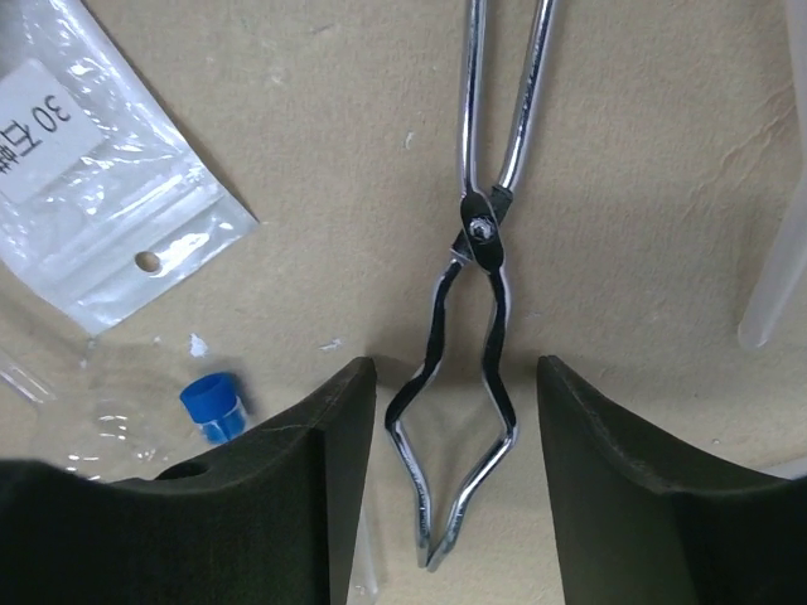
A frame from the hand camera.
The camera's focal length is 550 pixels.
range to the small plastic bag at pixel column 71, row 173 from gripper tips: 104 millimeters
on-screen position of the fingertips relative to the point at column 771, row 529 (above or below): above
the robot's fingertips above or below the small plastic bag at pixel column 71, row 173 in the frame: below
